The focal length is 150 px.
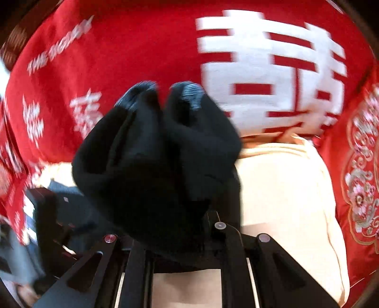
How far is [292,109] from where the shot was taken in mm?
217

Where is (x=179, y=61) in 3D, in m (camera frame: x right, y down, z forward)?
(-0.010, -0.168, 0.204)

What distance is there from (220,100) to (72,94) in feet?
1.220

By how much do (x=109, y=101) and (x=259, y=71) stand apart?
30.3 centimetres

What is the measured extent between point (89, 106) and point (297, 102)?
46.4 cm

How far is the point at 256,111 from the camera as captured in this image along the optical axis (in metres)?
0.237

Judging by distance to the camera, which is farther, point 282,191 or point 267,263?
point 282,191

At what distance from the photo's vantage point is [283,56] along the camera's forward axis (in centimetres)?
16.0

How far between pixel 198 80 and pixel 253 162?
19.1cm

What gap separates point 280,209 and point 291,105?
19.6 cm

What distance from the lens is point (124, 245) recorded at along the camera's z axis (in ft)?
0.220

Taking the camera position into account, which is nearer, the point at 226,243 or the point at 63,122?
the point at 226,243

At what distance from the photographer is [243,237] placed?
0.232ft

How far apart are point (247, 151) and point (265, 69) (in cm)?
17.0

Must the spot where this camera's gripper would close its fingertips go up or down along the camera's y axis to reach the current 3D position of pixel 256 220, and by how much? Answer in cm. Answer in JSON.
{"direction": "down", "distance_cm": 6.4}

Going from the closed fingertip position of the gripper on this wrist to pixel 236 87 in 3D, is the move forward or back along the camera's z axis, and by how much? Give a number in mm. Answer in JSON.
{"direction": "forward", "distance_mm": 87}

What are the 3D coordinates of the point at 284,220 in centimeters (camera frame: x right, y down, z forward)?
(17.2, 10.3, 19.4)

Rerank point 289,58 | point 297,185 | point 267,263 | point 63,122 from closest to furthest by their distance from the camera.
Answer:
point 267,263 → point 289,58 → point 297,185 → point 63,122

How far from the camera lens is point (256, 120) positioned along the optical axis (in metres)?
0.248

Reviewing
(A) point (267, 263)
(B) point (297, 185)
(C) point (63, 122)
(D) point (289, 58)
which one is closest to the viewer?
(A) point (267, 263)

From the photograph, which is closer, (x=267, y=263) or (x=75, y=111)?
(x=267, y=263)

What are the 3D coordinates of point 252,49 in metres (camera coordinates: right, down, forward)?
(0.110, -0.182, 0.168)

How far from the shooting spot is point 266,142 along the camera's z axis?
28.2 centimetres

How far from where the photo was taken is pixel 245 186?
0.253 m

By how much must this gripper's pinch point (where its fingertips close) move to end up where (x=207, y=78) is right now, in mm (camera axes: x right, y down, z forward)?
(36, -174, 86)

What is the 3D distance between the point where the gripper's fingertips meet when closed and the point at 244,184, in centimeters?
16.8

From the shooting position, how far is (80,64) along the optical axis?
0.218 meters
